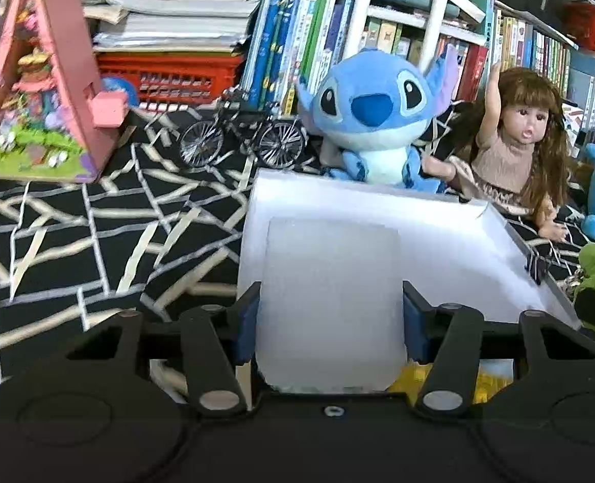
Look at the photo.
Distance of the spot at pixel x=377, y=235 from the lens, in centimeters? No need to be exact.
15 centimeters
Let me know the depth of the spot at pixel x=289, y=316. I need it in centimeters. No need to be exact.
13 centimeters
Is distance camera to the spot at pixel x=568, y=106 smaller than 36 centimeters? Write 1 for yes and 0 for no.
0
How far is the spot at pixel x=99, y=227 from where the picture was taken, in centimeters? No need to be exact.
34 centimeters
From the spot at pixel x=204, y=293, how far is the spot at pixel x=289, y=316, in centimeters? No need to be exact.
19 centimeters
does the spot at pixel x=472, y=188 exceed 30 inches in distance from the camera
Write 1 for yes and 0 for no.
0
